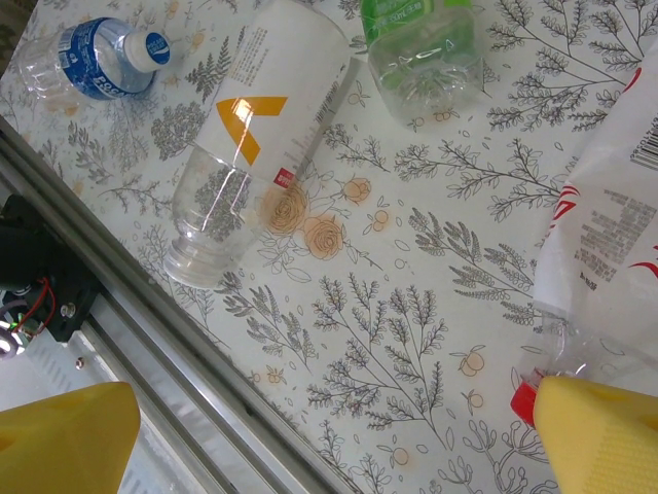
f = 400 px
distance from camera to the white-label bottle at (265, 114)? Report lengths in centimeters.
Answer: 23.1 cm
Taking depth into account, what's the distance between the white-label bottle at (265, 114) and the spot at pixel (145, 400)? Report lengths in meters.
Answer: 0.248 m
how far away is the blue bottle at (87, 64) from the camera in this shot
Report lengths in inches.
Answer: 13.0 in
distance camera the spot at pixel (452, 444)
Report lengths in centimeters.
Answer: 21.6 cm
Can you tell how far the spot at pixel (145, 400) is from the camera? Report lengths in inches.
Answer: 12.7 in
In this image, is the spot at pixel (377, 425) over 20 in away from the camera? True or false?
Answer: false
